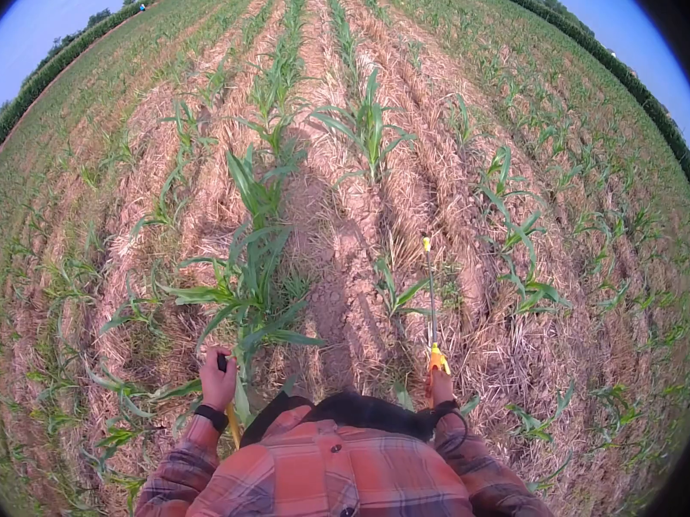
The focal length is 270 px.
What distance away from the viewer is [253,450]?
22.5 cm

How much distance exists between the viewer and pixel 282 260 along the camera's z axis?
142.5 centimetres

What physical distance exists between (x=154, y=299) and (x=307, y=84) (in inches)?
88.84

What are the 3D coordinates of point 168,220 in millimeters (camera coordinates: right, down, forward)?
(-1096, -245, 1384)

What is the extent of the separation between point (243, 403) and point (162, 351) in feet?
2.779

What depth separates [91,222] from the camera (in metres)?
1.205

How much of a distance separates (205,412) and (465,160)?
2.094 metres

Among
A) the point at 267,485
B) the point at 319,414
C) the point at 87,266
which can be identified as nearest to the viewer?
the point at 267,485

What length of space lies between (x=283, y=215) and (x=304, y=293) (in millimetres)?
495

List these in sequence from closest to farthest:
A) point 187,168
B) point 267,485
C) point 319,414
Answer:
point 267,485
point 319,414
point 187,168

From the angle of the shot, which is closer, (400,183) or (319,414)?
(319,414)

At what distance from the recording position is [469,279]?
4.422 ft

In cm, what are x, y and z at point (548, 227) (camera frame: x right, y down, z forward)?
(151.5, -23.6, 152.7)

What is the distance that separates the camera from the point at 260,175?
5.265 feet

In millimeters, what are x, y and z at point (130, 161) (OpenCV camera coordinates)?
(-1805, -856, 1595)

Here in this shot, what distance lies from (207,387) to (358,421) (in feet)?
0.877

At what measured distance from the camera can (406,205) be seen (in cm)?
155.2

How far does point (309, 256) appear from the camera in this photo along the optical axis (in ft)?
4.705

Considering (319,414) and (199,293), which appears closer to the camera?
(319,414)

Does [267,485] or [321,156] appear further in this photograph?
[321,156]

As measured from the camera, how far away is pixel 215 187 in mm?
1618

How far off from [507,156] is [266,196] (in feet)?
4.950

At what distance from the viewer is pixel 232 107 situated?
1745 millimetres
